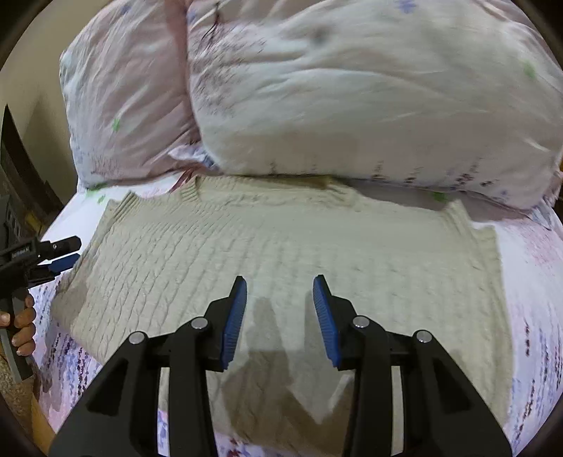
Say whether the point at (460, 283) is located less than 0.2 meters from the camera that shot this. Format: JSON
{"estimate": true}
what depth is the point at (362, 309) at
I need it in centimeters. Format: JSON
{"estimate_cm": 13.1}
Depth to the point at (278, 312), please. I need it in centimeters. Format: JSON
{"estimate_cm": 13.9}
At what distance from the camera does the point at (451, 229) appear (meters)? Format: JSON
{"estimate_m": 0.171}
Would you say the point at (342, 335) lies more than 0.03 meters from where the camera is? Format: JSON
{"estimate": true}
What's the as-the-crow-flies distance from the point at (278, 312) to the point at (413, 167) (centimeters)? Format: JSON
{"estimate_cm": 18.4}
